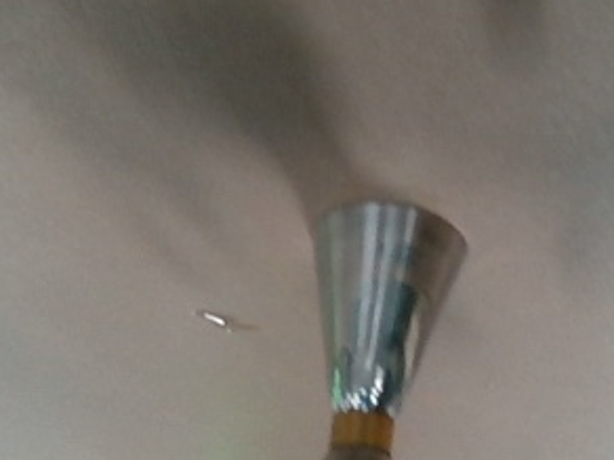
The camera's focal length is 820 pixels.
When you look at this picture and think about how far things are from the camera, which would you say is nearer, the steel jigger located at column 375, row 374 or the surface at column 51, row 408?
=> steel jigger located at column 375, row 374
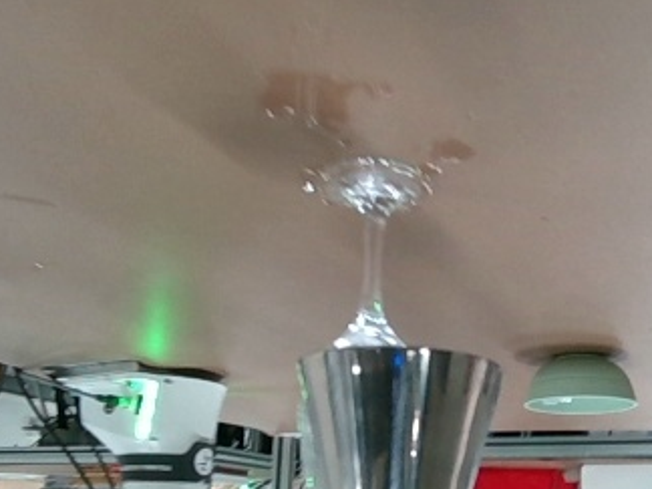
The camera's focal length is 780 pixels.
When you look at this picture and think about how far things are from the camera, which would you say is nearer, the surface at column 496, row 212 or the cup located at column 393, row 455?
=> cup located at column 393, row 455
